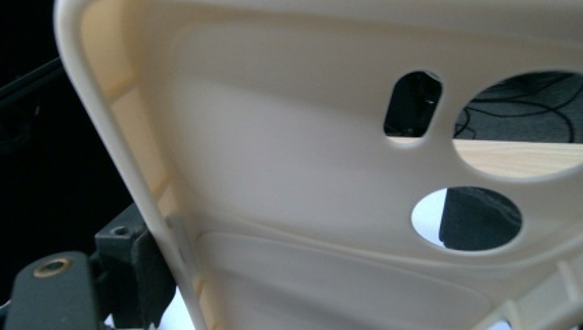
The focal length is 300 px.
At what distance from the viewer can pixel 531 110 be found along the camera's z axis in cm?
122.1

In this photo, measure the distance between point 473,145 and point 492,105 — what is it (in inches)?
47.77

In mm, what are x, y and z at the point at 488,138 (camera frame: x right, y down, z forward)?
(814, -109, 1222)

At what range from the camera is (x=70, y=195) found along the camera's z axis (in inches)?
41.76

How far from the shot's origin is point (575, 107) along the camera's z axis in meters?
1.132

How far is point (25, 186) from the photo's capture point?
96.3cm

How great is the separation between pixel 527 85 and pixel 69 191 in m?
1.918

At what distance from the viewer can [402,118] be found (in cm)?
137.5

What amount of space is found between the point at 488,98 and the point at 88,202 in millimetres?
1755

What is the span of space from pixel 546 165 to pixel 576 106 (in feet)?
3.881

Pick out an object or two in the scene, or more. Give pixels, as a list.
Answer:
- case (296, 179)

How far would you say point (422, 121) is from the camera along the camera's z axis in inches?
54.39

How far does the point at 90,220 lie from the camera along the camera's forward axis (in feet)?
3.632

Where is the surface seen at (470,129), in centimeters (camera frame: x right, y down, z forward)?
(78.7, -15.2, 129.9)

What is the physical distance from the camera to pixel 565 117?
112.3cm
